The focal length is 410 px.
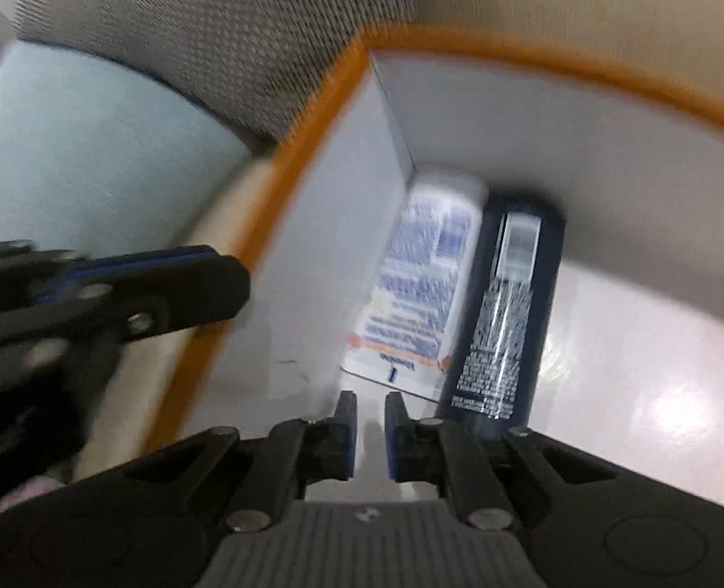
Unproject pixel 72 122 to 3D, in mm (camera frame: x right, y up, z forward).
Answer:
(-210, 125, 226)

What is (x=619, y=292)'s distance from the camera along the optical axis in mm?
186

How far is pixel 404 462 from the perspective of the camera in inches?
3.58

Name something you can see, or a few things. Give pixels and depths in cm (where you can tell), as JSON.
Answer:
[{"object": "dark bottle", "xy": [510, 313], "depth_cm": 17.4}, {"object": "white packet", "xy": [422, 285]}]

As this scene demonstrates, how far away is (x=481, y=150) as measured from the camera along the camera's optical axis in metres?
0.181

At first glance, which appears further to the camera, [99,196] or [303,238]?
[99,196]

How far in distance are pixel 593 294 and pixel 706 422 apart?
9.6 cm

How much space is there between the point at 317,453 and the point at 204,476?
3.1 centimetres

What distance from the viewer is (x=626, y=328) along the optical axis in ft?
0.592

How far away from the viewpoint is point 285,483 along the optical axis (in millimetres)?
66

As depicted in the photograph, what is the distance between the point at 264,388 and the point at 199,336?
45 millimetres

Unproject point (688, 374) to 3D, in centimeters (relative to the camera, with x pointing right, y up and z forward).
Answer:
(16.9, -4.1, 16.2)

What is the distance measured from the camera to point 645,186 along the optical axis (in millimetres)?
149

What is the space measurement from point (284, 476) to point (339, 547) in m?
0.022

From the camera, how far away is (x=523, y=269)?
0.179 metres

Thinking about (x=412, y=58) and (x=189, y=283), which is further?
(x=412, y=58)

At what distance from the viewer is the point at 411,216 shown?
8.45 inches
